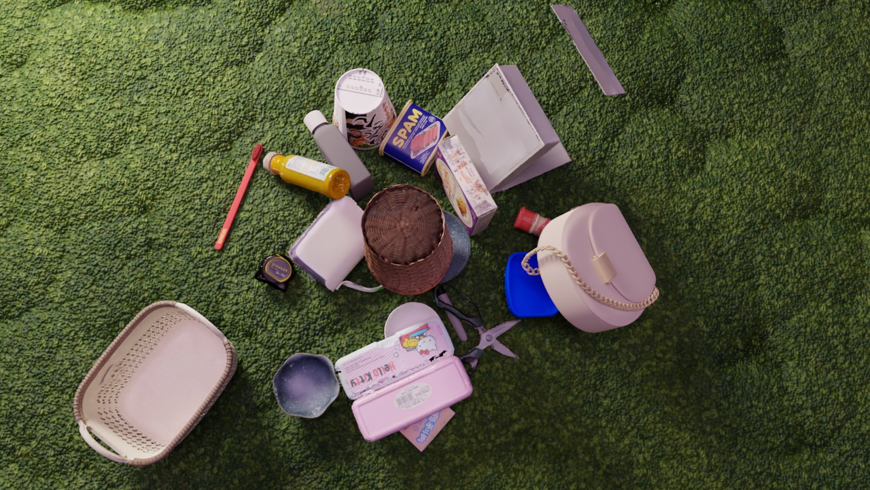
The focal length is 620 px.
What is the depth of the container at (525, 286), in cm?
111.2
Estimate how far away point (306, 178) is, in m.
1.081
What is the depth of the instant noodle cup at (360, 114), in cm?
113.9
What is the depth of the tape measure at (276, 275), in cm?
111.6
